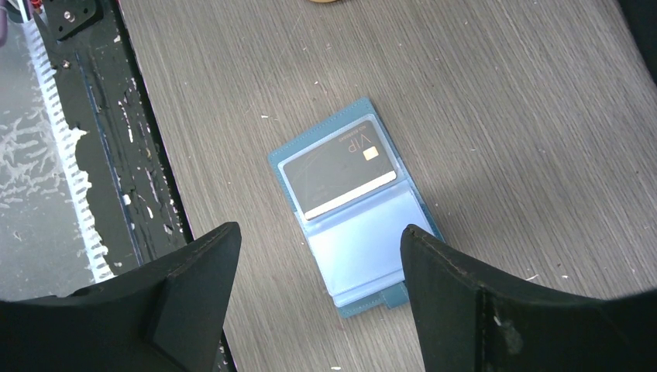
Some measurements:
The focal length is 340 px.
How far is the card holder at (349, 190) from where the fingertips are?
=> 0.131 metres
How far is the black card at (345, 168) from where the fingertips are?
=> 0.136 metres
